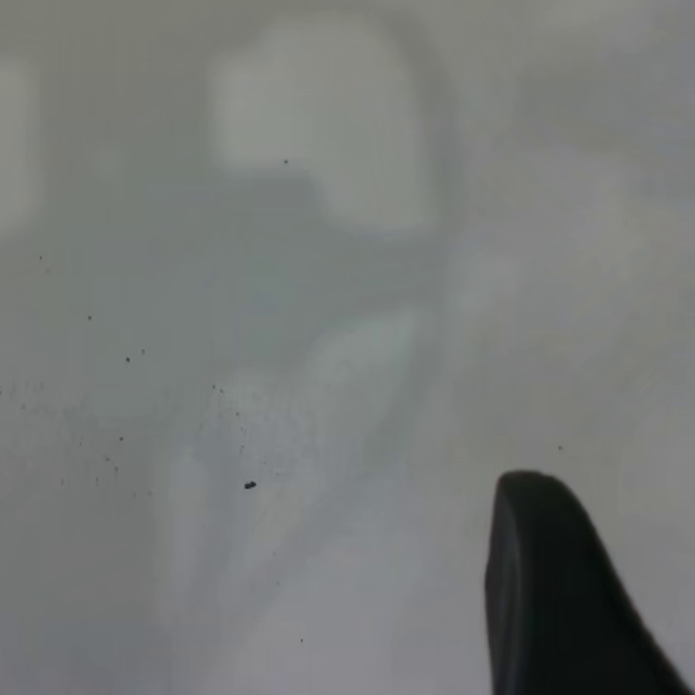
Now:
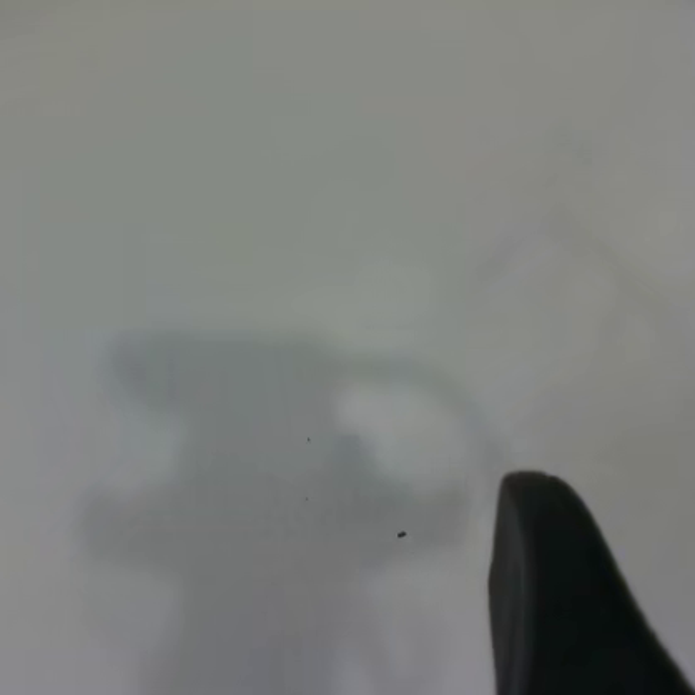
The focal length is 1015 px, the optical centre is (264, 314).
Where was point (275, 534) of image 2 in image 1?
[75, 475]
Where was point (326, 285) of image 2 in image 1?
[164, 130]
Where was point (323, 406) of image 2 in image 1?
[151, 307]
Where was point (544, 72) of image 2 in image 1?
out of view
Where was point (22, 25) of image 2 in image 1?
out of view
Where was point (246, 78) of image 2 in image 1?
out of view
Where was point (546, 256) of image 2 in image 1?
[484, 108]
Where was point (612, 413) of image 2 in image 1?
[539, 327]
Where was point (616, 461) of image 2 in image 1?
[533, 388]
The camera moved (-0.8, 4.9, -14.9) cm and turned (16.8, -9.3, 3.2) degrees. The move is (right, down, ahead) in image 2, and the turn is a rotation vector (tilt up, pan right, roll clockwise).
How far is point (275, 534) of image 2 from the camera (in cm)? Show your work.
Same point in image 1: (75, 475)
Lens distortion: small
With the camera's turn undone = (75, 475) rotated by (-16.8, 9.3, -3.2) degrees = (252, 806)
Parallax in y = 806 − 534 = 272 px
Pixels from centre = 806 − 314 = 492 px
Depth = (focal length × move down − pixels from centre × move ahead) / parallax = (1015 × 4.9 − 492 × (-14.9)) / 272 = (4973.5 − (-7330.8)) / 272 = 12304.3 / 272 = 45.2 cm
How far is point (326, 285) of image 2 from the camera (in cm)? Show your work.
Same point in image 1: (164, 130)
Lens distortion: small
With the camera's turn undone = (164, 130) rotated by (-16.8, 9.3, -3.2) degrees = (329, 432)
Parallax in y = 432 − 285 = 147 px
Pixels from centre = 432 − 314 = 118 px
Depth = (focal length × move down − pixels from centre × move ahead) / parallax = (1015 × 4.9 − 118 × (-14.9)) / 147 = (4973.5 − (-1758.2)) / 147 = 6731.7 / 147 = 45.8 cm
